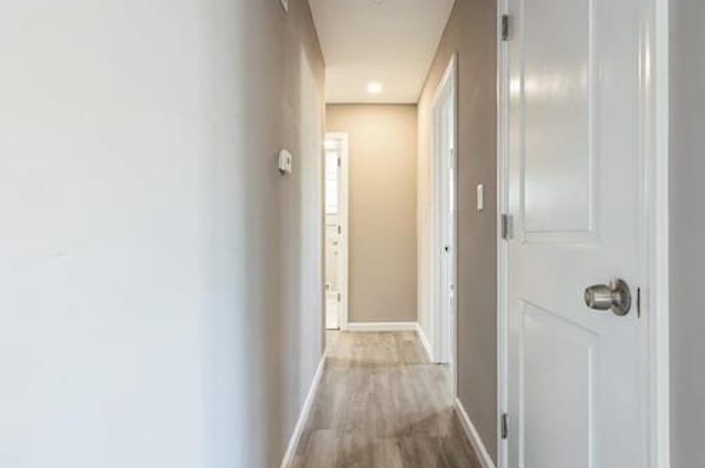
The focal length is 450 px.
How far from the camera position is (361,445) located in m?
2.13

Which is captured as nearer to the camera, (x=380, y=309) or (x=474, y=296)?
(x=474, y=296)

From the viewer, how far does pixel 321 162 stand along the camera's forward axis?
3296 millimetres

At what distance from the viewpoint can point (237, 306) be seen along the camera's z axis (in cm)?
126

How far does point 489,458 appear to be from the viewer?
1.81 m

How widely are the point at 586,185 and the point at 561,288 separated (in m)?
0.28

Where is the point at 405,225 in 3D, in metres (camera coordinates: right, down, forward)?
(0.56, -0.09, 4.68)

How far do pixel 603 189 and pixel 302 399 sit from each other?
1.94 m

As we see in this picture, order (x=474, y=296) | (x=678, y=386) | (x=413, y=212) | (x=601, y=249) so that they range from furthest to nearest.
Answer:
(x=413, y=212)
(x=474, y=296)
(x=601, y=249)
(x=678, y=386)

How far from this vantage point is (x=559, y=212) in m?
1.17

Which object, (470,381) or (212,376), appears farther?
(470,381)

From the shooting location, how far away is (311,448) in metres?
2.12

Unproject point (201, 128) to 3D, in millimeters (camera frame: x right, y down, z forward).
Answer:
(-333, -234, 1021)

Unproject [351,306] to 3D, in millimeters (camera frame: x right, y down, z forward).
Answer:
(-6, 763, 4663)

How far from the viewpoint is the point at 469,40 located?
7.42ft

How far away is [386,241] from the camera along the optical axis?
467cm

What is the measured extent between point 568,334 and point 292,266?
1.32 meters

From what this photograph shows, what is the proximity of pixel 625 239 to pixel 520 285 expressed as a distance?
60 cm

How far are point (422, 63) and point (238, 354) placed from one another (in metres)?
3.03

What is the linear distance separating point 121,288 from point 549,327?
107 centimetres

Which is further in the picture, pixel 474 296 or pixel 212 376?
pixel 474 296

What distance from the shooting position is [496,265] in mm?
1759

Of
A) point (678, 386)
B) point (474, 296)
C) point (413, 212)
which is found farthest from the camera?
point (413, 212)
